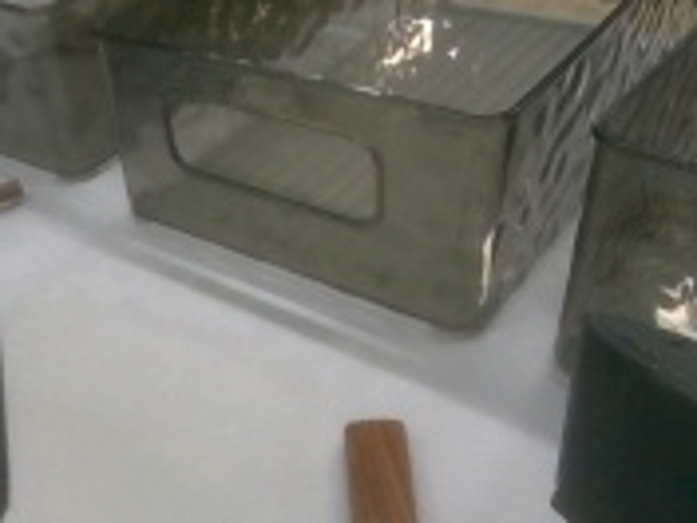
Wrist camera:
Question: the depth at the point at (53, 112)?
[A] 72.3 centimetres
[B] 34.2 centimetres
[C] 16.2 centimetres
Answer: [B] 34.2 centimetres

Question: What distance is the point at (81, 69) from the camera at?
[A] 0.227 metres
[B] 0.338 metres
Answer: [B] 0.338 metres

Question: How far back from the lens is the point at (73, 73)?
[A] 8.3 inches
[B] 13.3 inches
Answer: [B] 13.3 inches

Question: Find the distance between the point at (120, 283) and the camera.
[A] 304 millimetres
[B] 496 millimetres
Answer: [A] 304 millimetres

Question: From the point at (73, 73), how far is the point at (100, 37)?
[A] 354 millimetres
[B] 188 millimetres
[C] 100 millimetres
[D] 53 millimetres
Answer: [D] 53 millimetres

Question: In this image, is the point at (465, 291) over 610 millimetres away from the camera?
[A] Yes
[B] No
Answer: [B] No

